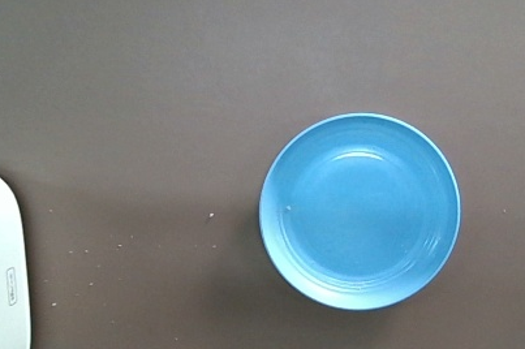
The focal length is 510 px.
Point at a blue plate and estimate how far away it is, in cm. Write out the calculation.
Position in the image: (358, 203)
Endpoints: (259, 211), (459, 211)
Apparent size = 459 - 259 = 200 px
Actual size ≈ 19.7 cm
Depth = focal length * actual size / apparent size = 510 * 19.7 / 200 = 50.2 cm
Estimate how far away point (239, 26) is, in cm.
49.4
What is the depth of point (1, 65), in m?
0.50
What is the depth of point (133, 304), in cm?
54.2
